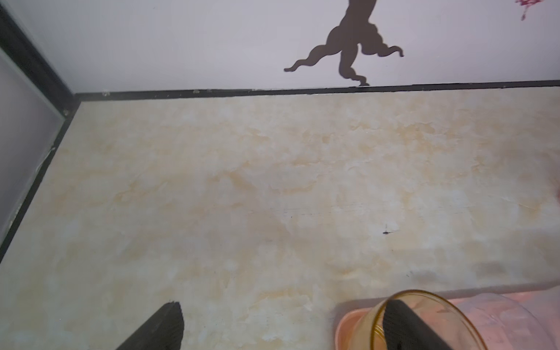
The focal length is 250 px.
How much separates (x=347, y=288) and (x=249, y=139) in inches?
11.00

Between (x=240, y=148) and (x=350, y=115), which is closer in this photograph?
(x=240, y=148)

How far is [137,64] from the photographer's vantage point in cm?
48.8

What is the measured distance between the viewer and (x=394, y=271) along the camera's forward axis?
13.10 inches

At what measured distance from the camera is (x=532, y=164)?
0.433 meters

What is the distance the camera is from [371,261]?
0.339 metres

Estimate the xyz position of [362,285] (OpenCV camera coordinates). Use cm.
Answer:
(11.0, 13.6, 32.3)

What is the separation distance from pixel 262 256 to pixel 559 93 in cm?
72.2

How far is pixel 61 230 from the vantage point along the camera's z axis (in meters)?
0.353

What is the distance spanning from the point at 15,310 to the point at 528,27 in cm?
96.3

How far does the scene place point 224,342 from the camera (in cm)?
28.7

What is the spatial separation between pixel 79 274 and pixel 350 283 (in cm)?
35.8

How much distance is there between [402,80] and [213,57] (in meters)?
0.418

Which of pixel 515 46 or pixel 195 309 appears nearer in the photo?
pixel 195 309

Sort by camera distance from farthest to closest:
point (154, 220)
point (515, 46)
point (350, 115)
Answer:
1. point (515, 46)
2. point (350, 115)
3. point (154, 220)

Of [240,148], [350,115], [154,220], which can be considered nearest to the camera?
[154,220]

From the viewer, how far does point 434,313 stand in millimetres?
193

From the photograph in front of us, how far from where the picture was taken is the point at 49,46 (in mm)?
448

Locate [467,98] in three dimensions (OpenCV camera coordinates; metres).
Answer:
(0.401, -0.152, 0.521)

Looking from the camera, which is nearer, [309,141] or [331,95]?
[309,141]

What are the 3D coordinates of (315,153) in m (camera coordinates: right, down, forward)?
(0.063, -0.035, 0.435)

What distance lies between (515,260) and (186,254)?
1.513 feet

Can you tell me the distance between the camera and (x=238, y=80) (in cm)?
53.2
